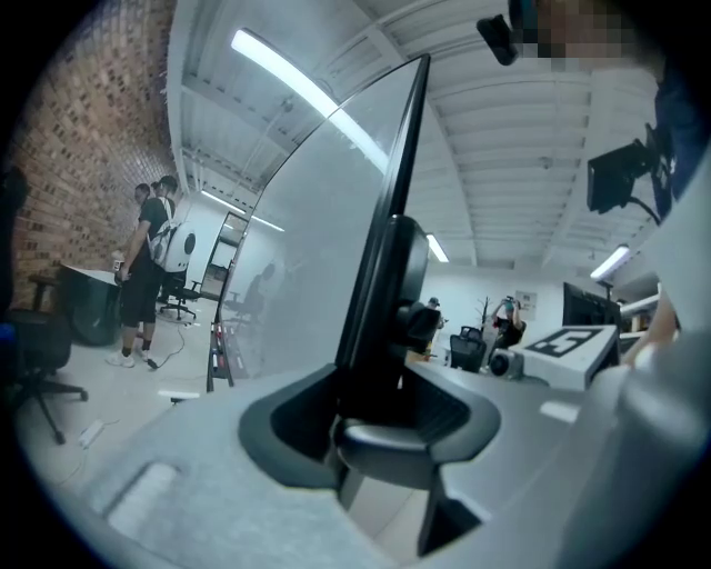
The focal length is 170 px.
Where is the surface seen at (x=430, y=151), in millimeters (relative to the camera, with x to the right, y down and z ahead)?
(734, -1355, 1374)

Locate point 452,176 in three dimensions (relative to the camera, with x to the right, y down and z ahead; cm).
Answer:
(95.4, -109.4, 139.7)

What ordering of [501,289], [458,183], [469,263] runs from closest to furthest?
[458,183] < [501,289] < [469,263]

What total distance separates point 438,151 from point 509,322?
200.8cm

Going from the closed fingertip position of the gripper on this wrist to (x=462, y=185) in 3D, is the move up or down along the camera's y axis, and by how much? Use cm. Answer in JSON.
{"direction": "up", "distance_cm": 117.5}

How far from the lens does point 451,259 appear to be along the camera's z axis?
11.611 feet

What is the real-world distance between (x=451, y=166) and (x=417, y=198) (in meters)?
0.88

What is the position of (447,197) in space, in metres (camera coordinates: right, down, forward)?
(1.171, -1.148, 1.925)

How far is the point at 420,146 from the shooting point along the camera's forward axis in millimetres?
1352

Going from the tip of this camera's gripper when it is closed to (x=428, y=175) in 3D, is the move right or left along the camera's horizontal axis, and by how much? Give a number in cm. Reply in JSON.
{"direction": "right", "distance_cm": 81.5}

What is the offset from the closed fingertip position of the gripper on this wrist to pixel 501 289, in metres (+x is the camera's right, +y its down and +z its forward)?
(2.780, 0.063, 2.575)

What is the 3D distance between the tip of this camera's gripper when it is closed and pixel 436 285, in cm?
386.1

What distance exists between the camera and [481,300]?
2.88m

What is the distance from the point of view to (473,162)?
4.290ft

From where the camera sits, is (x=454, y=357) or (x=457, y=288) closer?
(x=454, y=357)

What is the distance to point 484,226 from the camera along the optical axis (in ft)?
7.18

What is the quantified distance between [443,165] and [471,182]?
42.8cm

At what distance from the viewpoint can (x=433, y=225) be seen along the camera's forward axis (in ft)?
8.71

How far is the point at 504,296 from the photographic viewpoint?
2.60 metres

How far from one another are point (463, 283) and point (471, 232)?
1.39 m

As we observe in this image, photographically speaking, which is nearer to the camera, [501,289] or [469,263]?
[501,289]

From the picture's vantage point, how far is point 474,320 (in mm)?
2828

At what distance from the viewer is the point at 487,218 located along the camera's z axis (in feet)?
6.60

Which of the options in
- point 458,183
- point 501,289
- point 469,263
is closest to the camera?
point 458,183

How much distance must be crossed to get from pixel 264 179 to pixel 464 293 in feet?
14.49

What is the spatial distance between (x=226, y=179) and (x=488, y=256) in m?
5.33

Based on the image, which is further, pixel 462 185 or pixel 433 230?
pixel 433 230
